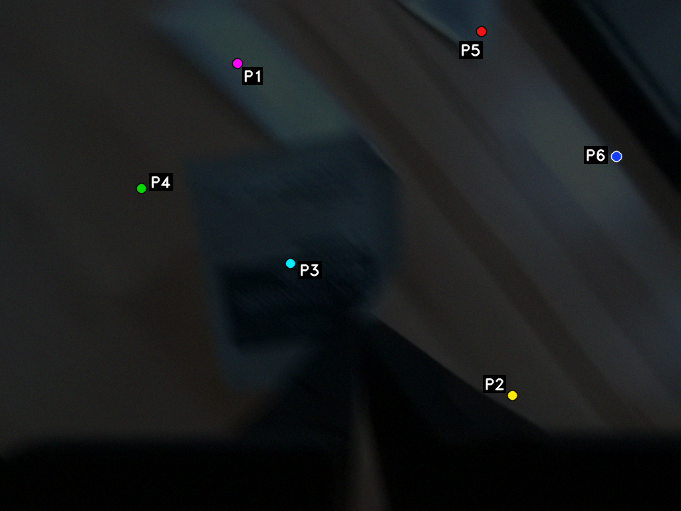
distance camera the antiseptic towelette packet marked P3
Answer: From the lens, the antiseptic towelette packet marked P3 is about 110mm away.
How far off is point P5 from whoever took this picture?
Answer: In this image, the depth of point P5 is roughly 249mm.
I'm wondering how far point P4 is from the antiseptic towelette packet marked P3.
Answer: The real-world distance between the antiseptic towelette packet marked P3 and point P4 is approximately 94mm.
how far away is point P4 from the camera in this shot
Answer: Looking through the camera, point P4 is about 173mm away.
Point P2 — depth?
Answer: Judging by eye, point P2 is 212mm from the camera.
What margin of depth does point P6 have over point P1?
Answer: Depth-wise, point P6 exceeds point P1 by 71mm.
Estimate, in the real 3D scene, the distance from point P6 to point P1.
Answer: The estimated distance from point P1 to point P6 is 216mm.
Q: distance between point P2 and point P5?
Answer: Point P2 and point P5 sit about 188mm from each other.
